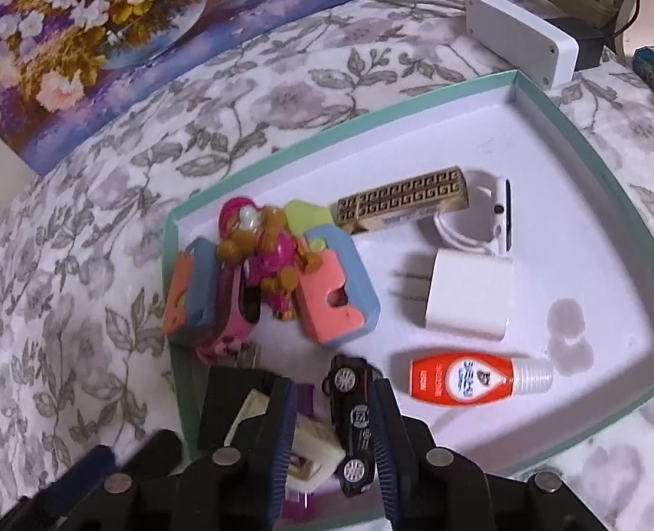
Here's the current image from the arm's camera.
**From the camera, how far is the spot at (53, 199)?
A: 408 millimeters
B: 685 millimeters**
A

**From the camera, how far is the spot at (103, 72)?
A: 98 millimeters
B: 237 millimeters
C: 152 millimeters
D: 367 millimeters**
D

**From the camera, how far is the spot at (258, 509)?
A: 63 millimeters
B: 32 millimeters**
A

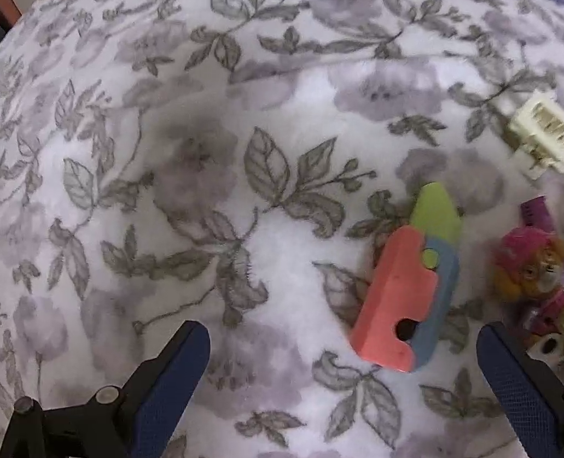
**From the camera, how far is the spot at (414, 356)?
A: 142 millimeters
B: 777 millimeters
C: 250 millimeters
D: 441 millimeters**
A

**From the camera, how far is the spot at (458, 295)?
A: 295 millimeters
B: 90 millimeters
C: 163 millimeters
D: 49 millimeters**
C

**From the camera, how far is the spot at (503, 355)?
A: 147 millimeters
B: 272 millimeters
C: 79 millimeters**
C

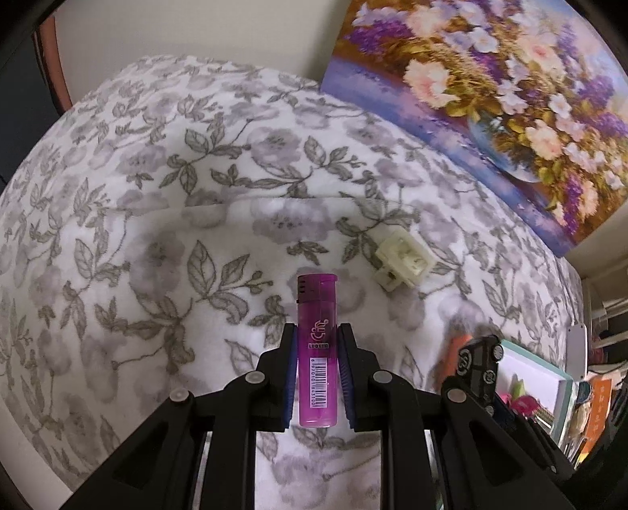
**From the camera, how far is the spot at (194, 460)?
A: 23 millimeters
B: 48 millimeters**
B

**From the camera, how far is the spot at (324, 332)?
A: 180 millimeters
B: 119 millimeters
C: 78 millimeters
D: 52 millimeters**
B

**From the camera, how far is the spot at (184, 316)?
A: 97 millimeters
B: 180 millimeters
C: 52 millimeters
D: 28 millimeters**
B

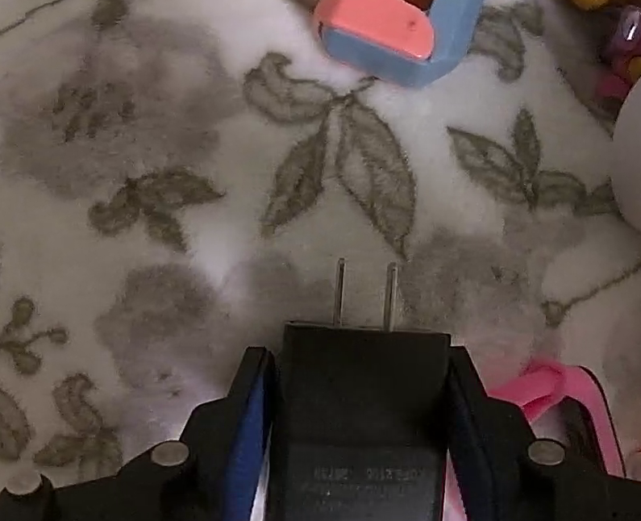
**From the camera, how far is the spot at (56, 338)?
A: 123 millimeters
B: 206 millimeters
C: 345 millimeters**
A

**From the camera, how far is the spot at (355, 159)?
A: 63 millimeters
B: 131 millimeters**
B

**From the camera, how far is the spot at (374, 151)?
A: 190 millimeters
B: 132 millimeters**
B

